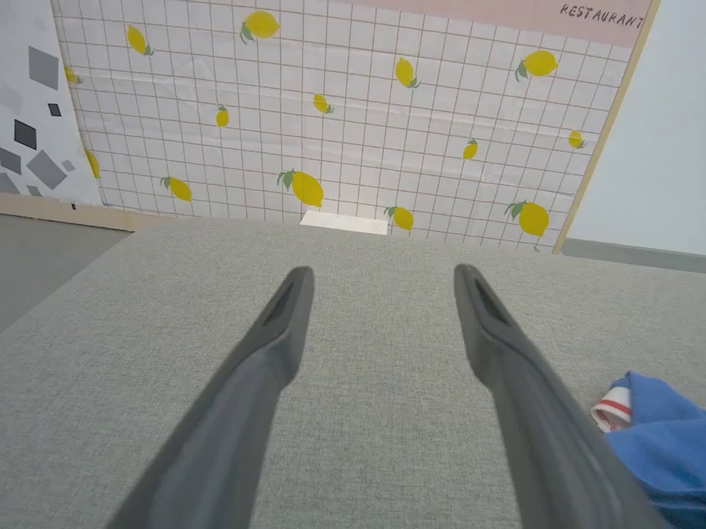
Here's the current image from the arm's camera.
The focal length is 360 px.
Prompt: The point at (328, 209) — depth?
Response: About 885 mm from the camera.

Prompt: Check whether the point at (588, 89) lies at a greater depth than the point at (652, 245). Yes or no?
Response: No

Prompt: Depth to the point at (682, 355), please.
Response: Approximately 280 mm.

